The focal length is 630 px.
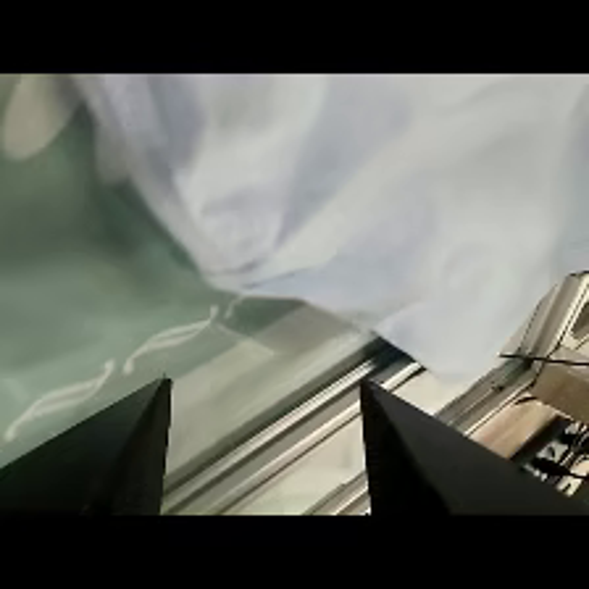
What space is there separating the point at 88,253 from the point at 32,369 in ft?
0.126

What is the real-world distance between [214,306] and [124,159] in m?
0.068

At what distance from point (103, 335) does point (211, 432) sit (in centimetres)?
8.4

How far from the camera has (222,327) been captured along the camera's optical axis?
0.725 feet

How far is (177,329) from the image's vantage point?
206mm

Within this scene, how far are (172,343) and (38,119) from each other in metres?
0.090

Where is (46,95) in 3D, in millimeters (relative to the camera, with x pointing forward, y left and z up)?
(136, 49, 45)

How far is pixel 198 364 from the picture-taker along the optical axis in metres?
0.224

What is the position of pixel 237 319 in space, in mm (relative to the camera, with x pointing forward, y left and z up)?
(224, 13, -5)

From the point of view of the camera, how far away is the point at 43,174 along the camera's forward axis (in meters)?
0.146

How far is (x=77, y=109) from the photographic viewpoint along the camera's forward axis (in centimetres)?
14.2

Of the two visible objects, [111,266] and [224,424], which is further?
[224,424]

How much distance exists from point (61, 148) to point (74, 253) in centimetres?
3.0

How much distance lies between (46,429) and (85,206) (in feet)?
0.252

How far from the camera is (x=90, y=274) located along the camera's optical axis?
0.561ft

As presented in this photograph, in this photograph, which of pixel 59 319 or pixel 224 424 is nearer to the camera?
pixel 59 319

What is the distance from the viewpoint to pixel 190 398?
0.233 meters

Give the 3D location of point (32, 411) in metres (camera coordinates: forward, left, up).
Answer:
(0.187, 0.071, -0.032)

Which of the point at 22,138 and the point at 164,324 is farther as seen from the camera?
the point at 164,324

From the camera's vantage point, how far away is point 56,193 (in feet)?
0.495

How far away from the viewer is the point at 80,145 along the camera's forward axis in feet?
0.484
